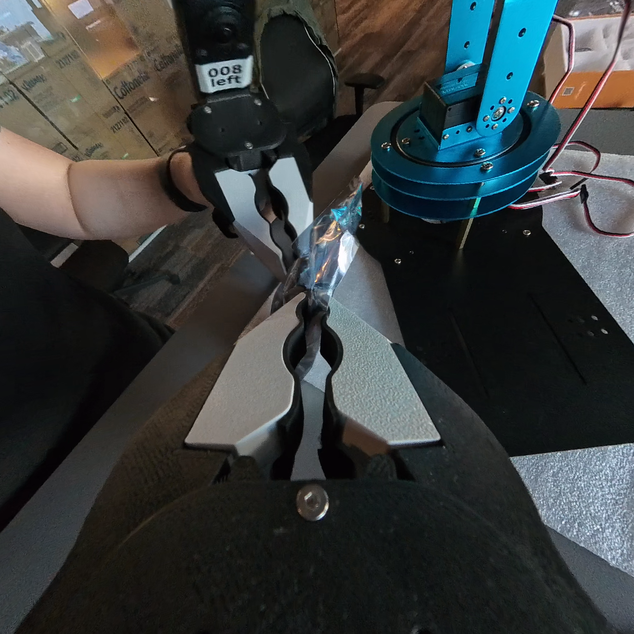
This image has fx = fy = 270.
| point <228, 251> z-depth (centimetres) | 189.8 |
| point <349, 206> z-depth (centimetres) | 14.5 |
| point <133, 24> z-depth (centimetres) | 166.2 |
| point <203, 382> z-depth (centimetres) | 8.1 |
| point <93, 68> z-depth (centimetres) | 159.8 |
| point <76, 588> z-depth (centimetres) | 4.3 |
